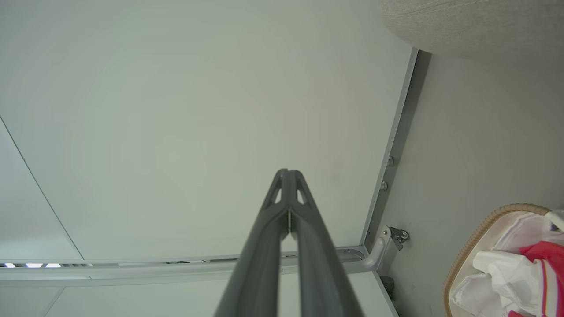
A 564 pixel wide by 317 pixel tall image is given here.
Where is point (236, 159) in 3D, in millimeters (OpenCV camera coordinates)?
(-145, 5, 694)

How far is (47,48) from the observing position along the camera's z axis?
0.487m

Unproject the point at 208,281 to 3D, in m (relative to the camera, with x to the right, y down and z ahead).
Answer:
(-0.258, 0.436, 0.746)

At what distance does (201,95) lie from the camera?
591 millimetres

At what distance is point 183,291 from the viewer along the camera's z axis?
0.713 m

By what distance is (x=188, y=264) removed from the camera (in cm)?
79.5

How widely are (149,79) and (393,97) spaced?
688 mm

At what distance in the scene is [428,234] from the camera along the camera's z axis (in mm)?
640

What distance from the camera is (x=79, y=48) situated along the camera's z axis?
0.498 meters

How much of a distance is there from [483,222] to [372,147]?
1.375ft

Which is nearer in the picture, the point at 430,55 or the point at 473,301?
the point at 473,301

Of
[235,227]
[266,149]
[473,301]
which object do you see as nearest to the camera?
[473,301]

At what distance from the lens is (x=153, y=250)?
2.731 ft

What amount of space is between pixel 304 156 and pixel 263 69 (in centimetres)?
29.6

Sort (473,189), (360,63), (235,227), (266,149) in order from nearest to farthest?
(473,189) < (360,63) < (266,149) < (235,227)

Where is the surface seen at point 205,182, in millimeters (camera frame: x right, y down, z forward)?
(-255, 82, 715)

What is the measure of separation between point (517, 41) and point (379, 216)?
0.863 meters

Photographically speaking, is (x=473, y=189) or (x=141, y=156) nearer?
(x=473, y=189)

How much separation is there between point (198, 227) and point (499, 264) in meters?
0.815

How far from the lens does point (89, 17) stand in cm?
47.6

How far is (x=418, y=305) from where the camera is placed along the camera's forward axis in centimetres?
68.0

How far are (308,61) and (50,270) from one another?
1125mm

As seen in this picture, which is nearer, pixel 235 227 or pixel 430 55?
pixel 430 55
